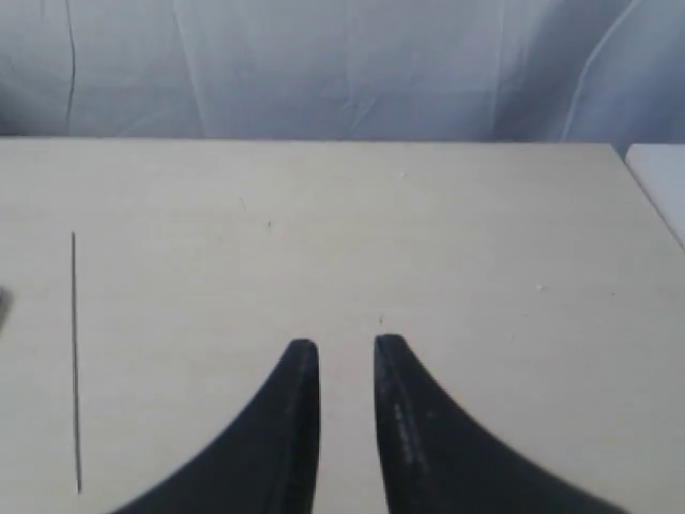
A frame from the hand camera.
Q1. How far forward must the end effector still travel before its fingertips draw level with the skewer at x=75, y=365? Round it. Don't use digits.
A1. Twelve inches

Q2. My fingers vs the skewer at x=75, y=365: how far apart, left to right? Round it. Don't use digits.
A2. Left by nine inches

